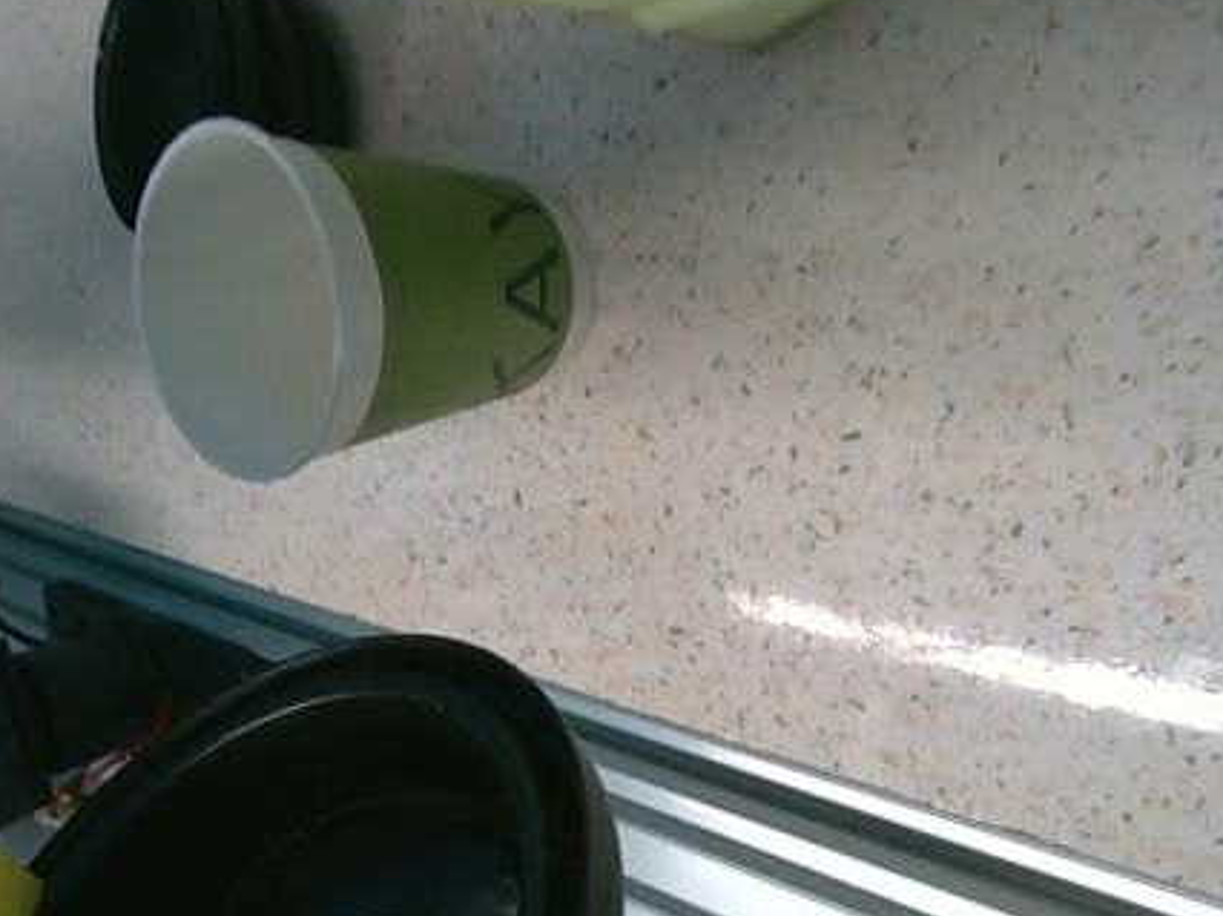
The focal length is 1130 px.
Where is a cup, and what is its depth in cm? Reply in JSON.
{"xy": [340, 300], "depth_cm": 25.1}
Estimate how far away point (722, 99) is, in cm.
29.7
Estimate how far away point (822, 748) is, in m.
0.323
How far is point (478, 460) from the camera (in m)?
0.390
